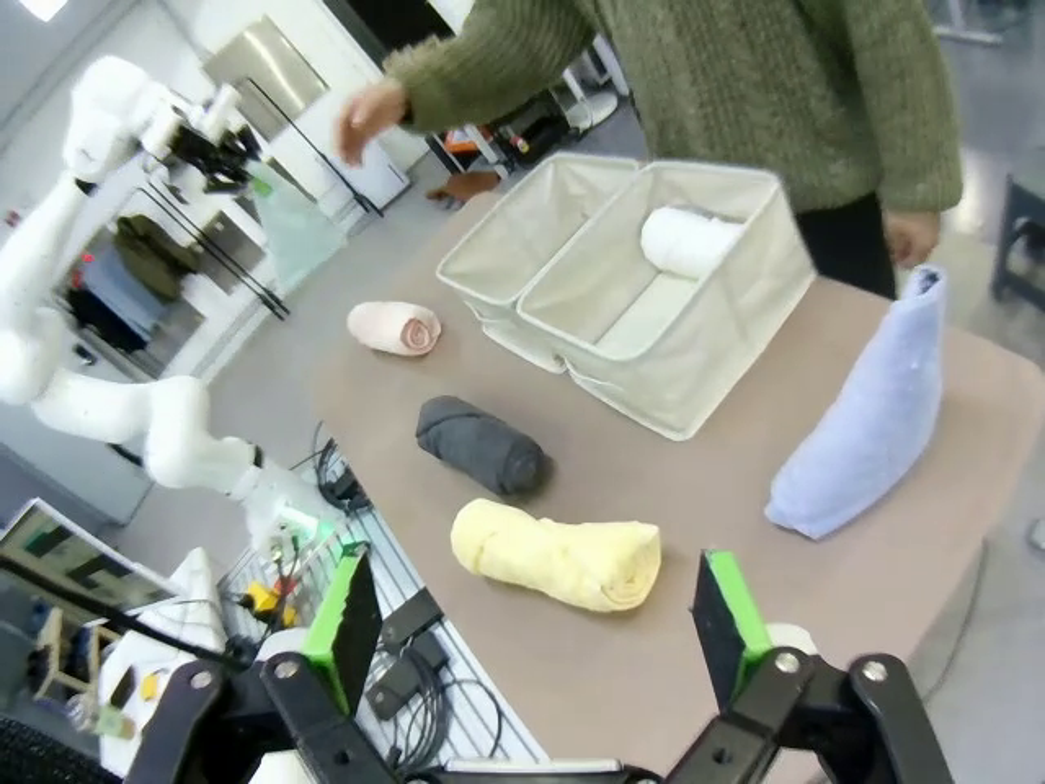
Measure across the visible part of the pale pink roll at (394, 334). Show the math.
Physical span ~ 8.9 cm
Edges: (394, 302), (394, 353)
Span in pixels = 353 - 302 = 51 px
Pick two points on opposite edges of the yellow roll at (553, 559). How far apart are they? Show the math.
Physical span ~ 7.1 cm
Edges: (548, 596), (559, 523)
Span in pixels = sqrt((559 - 548)**2 + (596 - 523)**2) = 74 px
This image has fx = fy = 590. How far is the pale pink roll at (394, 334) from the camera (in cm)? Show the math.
Distance from the camera = focal length * physical span / span in pixels = 590 * 8.9 / 51 = 103.0 cm
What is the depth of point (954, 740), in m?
0.858
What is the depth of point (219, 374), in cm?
418.4
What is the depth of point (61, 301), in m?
3.286
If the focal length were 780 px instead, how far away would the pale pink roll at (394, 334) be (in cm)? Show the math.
Distance from the camera = focal length * physical span / span in pixels = 780 * 8.9 / 51 = 136.1 cm
